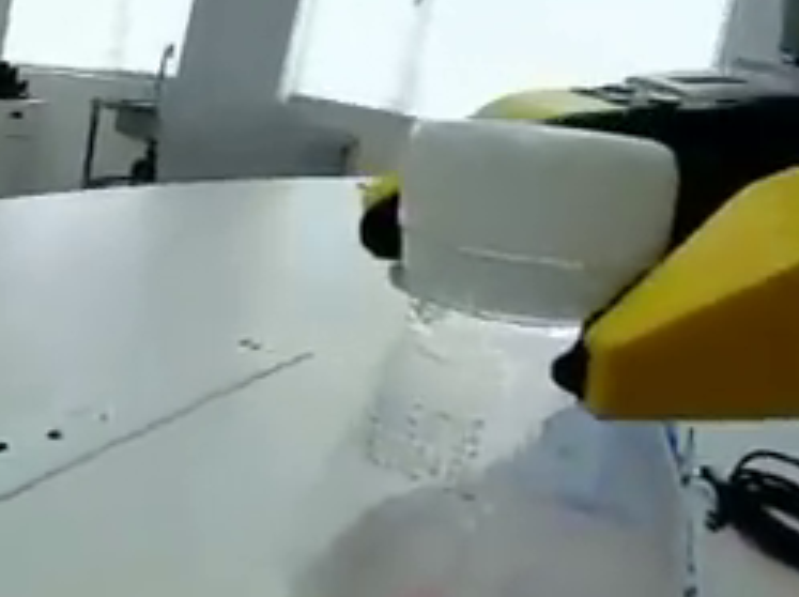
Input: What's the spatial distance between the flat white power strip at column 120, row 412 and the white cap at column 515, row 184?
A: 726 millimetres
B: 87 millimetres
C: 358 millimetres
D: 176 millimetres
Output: C: 358 millimetres
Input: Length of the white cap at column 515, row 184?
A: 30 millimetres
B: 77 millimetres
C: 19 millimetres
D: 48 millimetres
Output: A: 30 millimetres
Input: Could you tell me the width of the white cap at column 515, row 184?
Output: 21 millimetres
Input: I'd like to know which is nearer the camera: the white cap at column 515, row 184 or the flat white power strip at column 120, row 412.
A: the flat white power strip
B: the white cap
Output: B: the white cap
